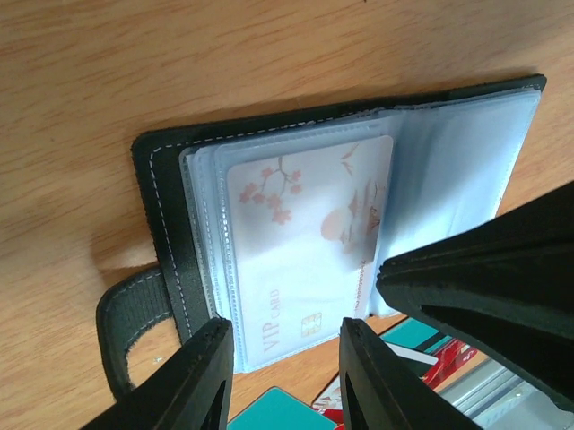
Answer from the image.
<question>Need to align with the white blossom card seen at x=309, y=224: what's my horizontal and vertical correction in cm?</question>
<answer>0.7 right, 2.0 up</answer>
<question>Along the tool's pointing axis, how far past the tip is the white blossom card seen at x=309, y=224 in cm?</question>
<answer>2.8</answer>
